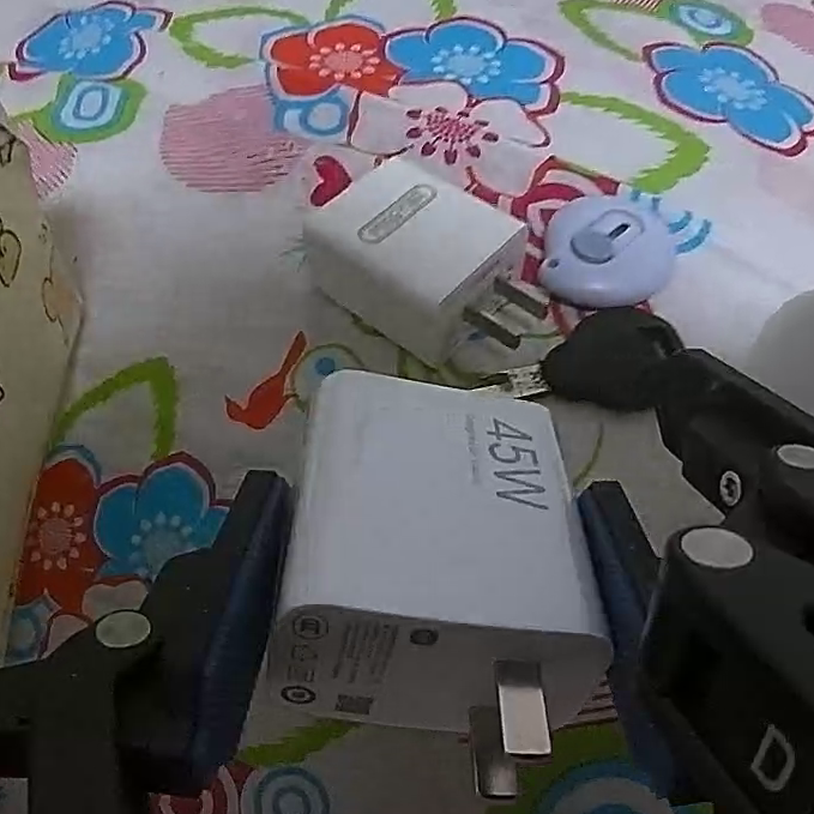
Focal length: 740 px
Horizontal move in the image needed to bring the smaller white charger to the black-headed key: right.
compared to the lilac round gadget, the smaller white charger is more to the left in this shot.
